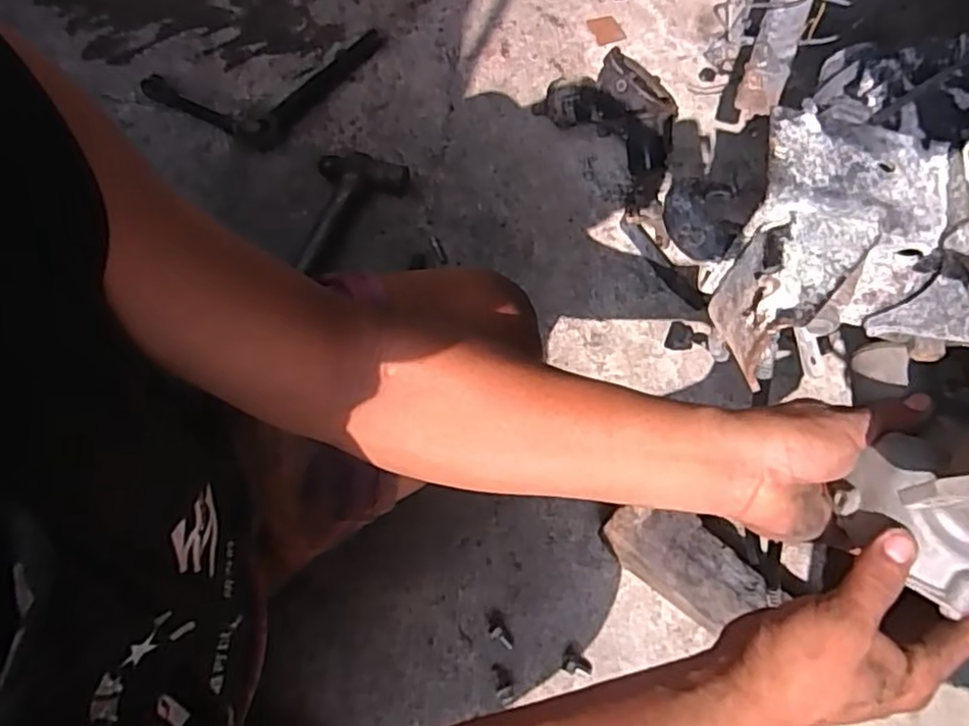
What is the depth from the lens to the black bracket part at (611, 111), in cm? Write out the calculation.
Edges: (548, 85), (657, 200)
Actual span parallel to the image plane: about 20.1 cm
Span in the image = sqrt((657 - 548)^2 + (200 - 85)^2) = 158 px
Focal length: about 660 px
Depth = focal length * actual span / span in the image = 660 * 20.1 / 158 = 84.0 cm
